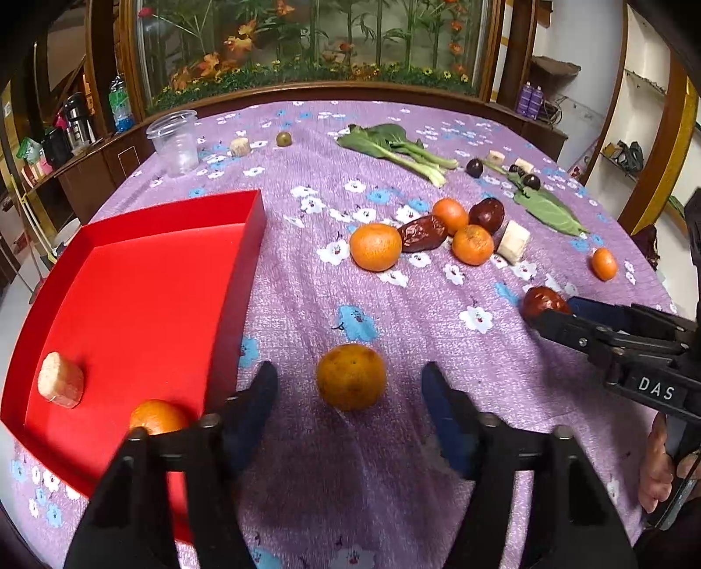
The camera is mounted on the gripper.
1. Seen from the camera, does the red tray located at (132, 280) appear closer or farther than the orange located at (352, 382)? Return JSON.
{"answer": "farther"}
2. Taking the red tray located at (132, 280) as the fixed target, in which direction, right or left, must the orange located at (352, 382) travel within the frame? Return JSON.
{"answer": "left"}
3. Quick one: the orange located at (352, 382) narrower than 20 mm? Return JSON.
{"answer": false}
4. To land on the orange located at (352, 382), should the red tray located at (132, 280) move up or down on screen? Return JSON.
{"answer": "down"}
